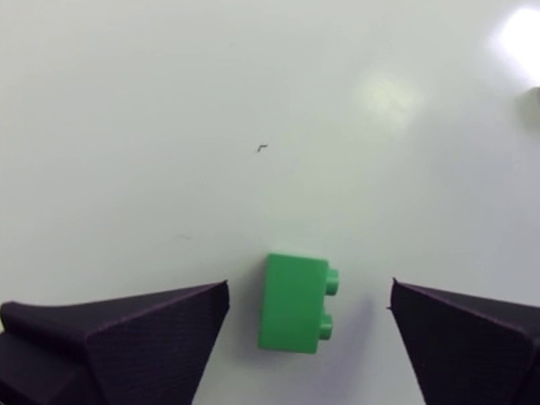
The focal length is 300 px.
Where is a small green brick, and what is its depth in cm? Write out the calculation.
Position in the image: (292, 303)
Endpoints: (262, 300), (324, 307)
Apparent span = √((324 - 262)² + (307 - 300)²) = 62 px
Real span ≈ 2.0 cm
Distance from the camera = focal length × real span / apparent span = 300 × 2.0 / 62 = 9.7 cm
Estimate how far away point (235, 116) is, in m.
0.13
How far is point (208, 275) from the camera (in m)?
0.12
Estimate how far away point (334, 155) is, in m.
0.13
